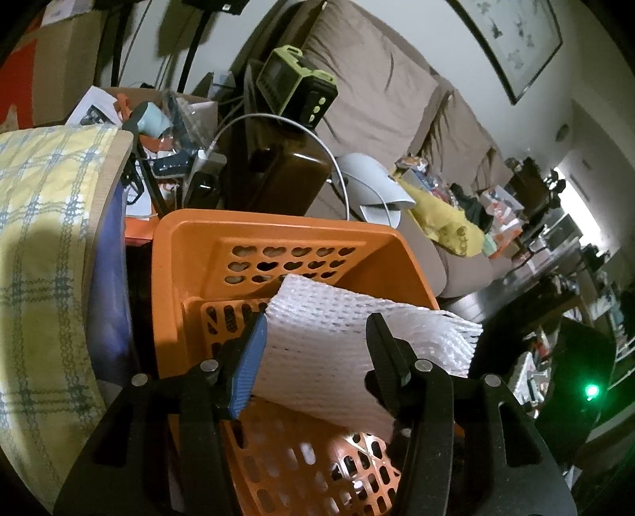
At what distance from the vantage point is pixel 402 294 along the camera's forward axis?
0.796 ft

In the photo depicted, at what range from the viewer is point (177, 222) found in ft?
0.453

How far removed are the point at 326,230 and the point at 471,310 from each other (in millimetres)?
1807

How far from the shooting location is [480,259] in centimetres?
91.4

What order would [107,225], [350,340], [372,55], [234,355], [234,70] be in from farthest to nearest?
[234,70], [372,55], [350,340], [107,225], [234,355]

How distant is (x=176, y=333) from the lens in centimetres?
10.6

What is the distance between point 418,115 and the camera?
0.742 m

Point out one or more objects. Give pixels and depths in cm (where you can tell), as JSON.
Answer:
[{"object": "basket", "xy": [191, 254], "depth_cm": 16.5}, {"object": "yellow checked cushion", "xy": [44, 238]}]

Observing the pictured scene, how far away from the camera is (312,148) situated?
0.260 metres

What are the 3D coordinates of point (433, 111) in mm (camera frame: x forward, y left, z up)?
(823, -502, 613)

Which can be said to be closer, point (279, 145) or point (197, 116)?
point (279, 145)

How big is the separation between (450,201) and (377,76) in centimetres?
48.2

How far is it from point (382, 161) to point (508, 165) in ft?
6.682

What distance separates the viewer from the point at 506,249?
3.761 feet

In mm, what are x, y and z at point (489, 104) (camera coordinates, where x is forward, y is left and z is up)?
(1073, -1145, 992)

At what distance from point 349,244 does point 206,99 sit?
0.544m

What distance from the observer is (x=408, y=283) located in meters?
0.240

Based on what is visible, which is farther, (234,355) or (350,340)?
(350,340)
